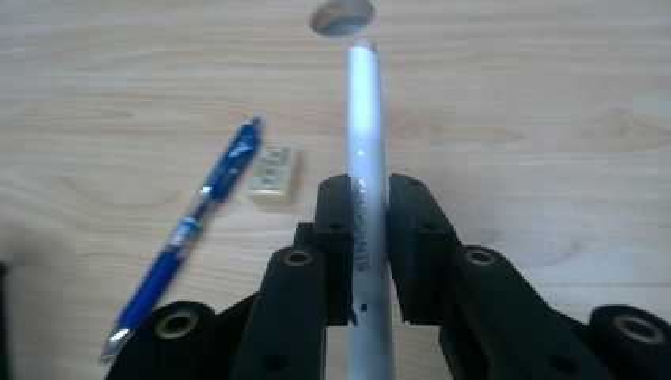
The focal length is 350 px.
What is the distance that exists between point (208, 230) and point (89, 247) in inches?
2.96

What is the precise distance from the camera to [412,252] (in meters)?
0.076

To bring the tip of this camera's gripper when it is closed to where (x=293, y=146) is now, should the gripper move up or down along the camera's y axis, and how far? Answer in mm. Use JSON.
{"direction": "up", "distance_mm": 30}

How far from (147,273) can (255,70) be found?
15.3cm

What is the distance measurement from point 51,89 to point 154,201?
0.183 metres

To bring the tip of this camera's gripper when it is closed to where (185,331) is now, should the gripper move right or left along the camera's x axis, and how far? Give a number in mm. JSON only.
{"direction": "left", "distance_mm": 34}

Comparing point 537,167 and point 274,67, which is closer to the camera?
point 537,167

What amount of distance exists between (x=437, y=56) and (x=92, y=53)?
300mm

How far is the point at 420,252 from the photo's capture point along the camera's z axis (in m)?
0.075

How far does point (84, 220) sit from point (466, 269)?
0.753 feet

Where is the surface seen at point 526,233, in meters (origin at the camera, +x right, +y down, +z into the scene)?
(0.087, 0.020, 0.155)

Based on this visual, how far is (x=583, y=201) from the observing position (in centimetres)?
15.7

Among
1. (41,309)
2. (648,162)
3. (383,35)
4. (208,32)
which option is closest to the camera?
(648,162)

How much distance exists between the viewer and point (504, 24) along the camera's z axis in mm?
224

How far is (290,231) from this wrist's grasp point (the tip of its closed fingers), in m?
0.075

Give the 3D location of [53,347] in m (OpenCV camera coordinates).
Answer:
(-0.142, 0.080, 0.172)

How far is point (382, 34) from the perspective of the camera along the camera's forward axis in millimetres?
242

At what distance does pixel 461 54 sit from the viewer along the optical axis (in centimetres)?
21.8

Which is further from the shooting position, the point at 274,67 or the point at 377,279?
the point at 274,67

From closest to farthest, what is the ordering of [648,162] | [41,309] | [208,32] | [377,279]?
[377,279]
[648,162]
[41,309]
[208,32]

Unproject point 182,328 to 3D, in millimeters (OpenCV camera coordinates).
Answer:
(-26, 24, 59)

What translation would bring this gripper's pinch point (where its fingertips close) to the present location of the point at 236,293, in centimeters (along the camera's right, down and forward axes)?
(-5.7, 4.4, 5.5)

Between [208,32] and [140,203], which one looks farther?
[208,32]

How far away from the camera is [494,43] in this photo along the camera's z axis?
0.712 ft

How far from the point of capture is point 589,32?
20.6 centimetres

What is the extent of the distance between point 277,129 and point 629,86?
0.197 meters

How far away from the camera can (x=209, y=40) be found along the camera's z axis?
0.281 meters
